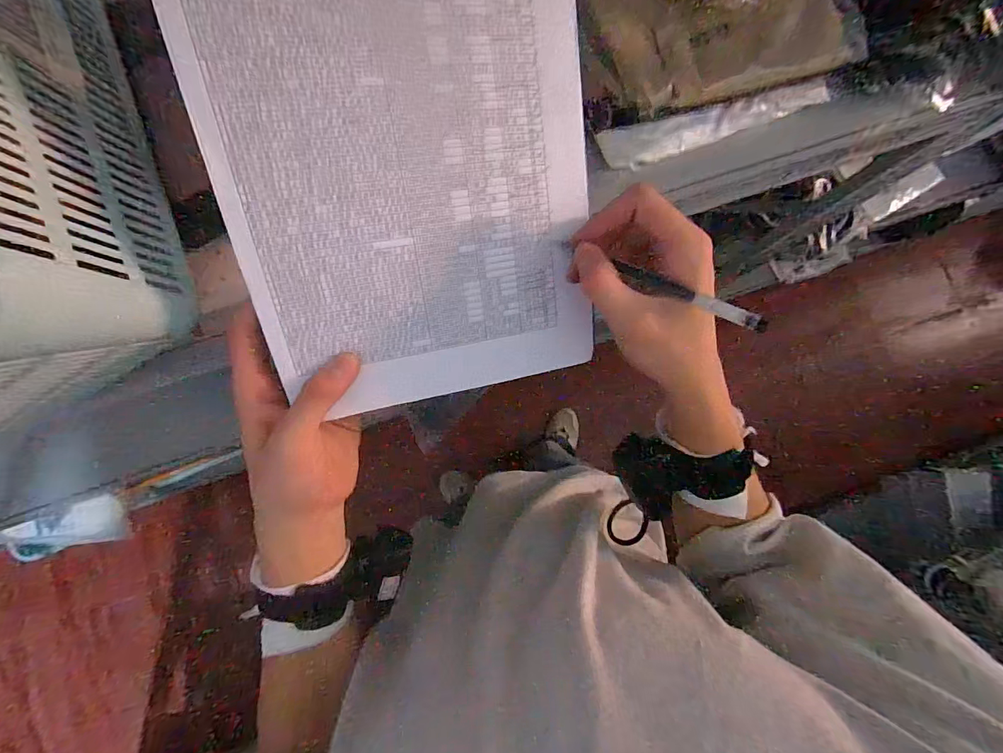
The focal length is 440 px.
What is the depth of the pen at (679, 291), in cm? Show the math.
Opposite edges: (614, 268), (765, 329)
True size across the view ~ 9.5 cm
Size in the image = sqrt((765 - 614)**2 + (329 - 268)**2) = 163 px
Depth = focal length * true size / size in the image = 440 * 9.5 / 163 = 25.6 cm
